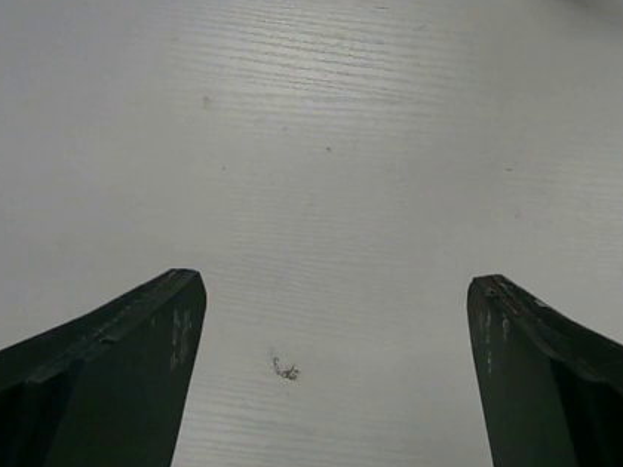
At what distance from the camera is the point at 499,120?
31.7 centimetres

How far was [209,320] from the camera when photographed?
13.24 inches

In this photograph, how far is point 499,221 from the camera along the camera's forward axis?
1.043ft

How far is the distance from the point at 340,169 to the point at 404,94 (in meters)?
0.056

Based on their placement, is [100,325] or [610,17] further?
[610,17]

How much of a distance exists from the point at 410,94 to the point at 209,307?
0.545 feet

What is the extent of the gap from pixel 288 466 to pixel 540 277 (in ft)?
0.583

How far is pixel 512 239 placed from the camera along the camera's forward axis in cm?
31.7

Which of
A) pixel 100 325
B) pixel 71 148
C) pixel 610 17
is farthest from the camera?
pixel 71 148

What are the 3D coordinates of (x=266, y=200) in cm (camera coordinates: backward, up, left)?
(-33.2, 1.9, 2.5)

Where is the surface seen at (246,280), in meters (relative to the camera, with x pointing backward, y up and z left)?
(-0.334, -0.027, 0.036)

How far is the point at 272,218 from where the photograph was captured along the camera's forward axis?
33.2cm

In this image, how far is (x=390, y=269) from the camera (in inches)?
12.79

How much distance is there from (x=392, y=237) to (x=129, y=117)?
0.544 ft

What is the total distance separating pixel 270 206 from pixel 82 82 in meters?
0.132

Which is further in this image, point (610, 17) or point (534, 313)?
point (610, 17)

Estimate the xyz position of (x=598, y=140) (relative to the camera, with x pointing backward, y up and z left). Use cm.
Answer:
(-31.1, 5.2, -16.1)

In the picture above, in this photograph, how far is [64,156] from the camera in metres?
0.344

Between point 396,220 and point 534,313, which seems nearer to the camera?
point 534,313

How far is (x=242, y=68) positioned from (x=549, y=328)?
0.885 feet

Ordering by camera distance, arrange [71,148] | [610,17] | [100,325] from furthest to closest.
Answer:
[71,148], [610,17], [100,325]

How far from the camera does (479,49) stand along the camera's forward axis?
12.50 inches

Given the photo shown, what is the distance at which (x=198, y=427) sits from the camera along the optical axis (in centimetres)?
33.8
